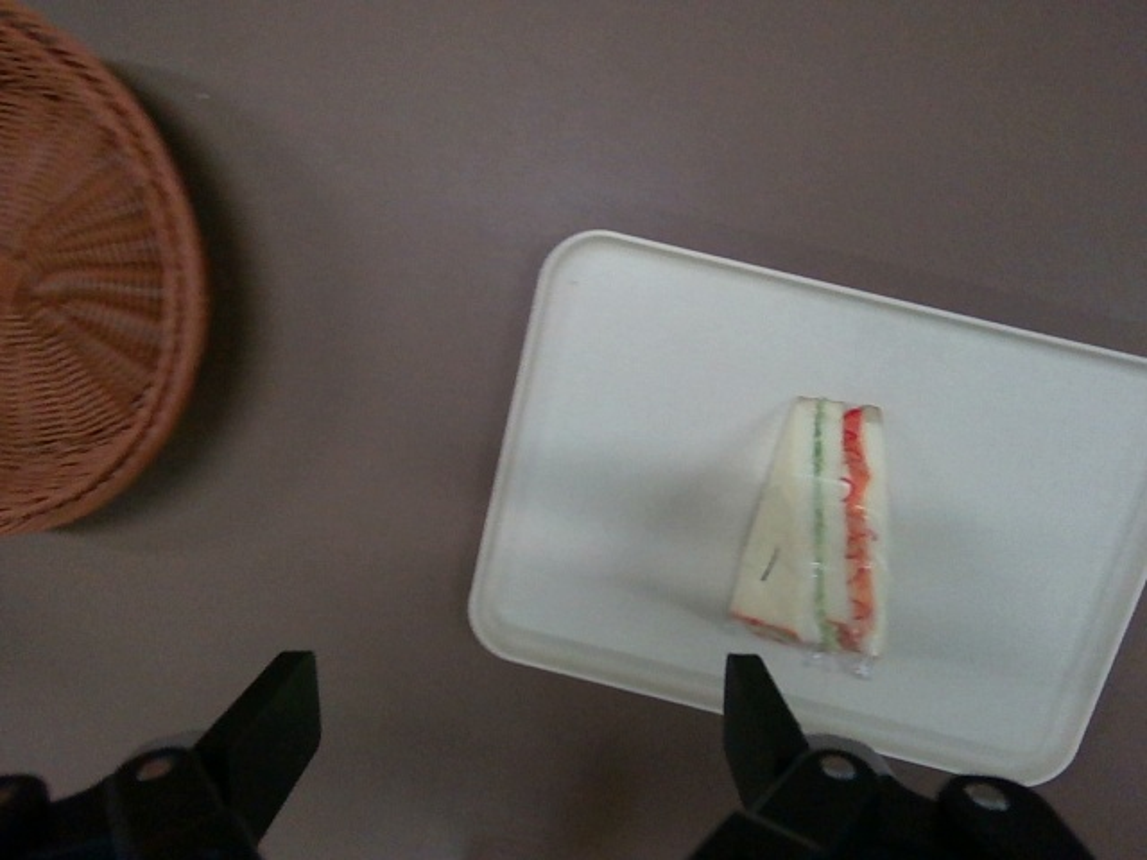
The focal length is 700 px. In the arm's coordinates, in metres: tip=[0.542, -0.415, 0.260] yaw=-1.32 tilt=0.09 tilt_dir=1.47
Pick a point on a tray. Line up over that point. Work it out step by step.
Tray: at (628, 466)
Spot straight below the gripper: (591, 468)
Gap right in the image ≈ 0.021 m
Gap up in the image ≈ 0.001 m
Image right, in the arm's axes = (cos(yaw), sin(yaw)) = (cos(-1.32), sin(-1.32)) = (0.248, -0.969)
Image up, in the arm's axes = (-sin(yaw), cos(yaw)) = (0.969, 0.248)
Move = gap right × image right + gap up × image up = 0.021 × (0.248, -0.969) + 0.001 × (0.969, 0.248) = (0.006, -0.020) m
New position = tip + move = (0.542, -0.415) + (0.006, -0.020) = (0.548, -0.435) m
Distance to move = √(0.006² + (-0.020)²) = 0.021 m
Lined up to begin with (within 0.02 m)? 0.021 ≥ 0.02, so no
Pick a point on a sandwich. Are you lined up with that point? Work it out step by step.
Sandwich: at (816, 531)
Spot straight below the gripper: (591, 468)
Gap right in the image ≈ 0.120 m
Gap up in the image ≈ -0.026 m
Image right, in the arm's axes = (cos(yaw), sin(yaw)) = (cos(-1.32), sin(-1.32)) = (0.248, -0.969)
Image up, in the arm's axes = (-sin(yaw), cos(yaw)) = (0.969, 0.248)
Move = gap right × image right + gap up × image up = 0.120 × (0.248, -0.969) + (-0.026) × (0.969, 0.248) = (0.005, -0.123) m
New position = tip + move = (0.542, -0.415) + (0.005, -0.123) = (0.547, -0.538) m
Distance to move = √(0.005² + (-0.123)²) = 0.123 m
Lined up (within 0.02 m)? 0.123 ≥ 0.02, so no
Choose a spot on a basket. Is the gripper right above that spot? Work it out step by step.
Basket: at (81, 289)
Spot straight below the gripper: (591, 468)
Gap right in the image ≈ -0.303 m
Gap up in the image ≈ 0.112 m
Image right, in the arm's axes = (cos(yaw), sin(yaw)) = (cos(-1.32), sin(-1.32)) = (0.248, -0.969)
Image up, in the arm's axes = (-sin(yaw), cos(yaw)) = (0.969, 0.248)
Move = gap right × image right + gap up × image up = -0.303 × (0.248, -0.969) + 0.112 × (0.969, 0.248) = (0.033, 0.321) m
New position = tip + move = (0.542, -0.415) + (0.033, 0.321) = (0.575, -0.094) m
Distance to move = √(0.033² + 0.321²) = 0.323 m
Lined up (within 0.02 m)? 0.323 ≥ 0.02, so no
